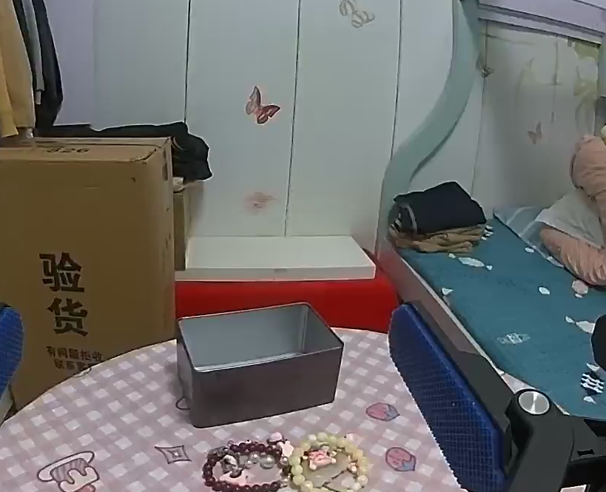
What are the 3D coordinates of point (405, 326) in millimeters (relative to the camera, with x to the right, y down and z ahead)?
(25, 19, 106)

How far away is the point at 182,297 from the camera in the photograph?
4.695 ft

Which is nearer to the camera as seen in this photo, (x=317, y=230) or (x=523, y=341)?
(x=523, y=341)

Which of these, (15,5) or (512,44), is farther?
(512,44)

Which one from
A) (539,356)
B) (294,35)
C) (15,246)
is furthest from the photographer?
(294,35)

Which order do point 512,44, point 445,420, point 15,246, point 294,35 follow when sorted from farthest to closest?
point 512,44
point 294,35
point 15,246
point 445,420

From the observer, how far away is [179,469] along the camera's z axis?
34.3cm

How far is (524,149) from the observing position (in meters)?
1.865

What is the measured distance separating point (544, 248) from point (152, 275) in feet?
4.793

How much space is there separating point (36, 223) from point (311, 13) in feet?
3.961

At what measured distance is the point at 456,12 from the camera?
1589 mm

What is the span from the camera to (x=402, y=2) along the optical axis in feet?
5.141

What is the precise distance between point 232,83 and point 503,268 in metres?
1.173

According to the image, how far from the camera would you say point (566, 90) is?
180.4 cm

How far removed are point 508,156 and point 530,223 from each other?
1.060 ft

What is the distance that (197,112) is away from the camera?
158.7cm

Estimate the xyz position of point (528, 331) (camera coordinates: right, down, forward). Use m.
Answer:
(0.617, 0.244, 1.123)

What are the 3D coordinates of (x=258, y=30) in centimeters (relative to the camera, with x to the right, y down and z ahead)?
(-14.1, -77.3, 152.0)

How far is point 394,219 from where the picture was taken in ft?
5.657

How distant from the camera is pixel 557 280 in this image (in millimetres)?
1408

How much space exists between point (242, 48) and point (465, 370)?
1.640 metres

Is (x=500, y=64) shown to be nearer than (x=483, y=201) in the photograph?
Yes

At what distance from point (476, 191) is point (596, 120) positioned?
31.87 inches
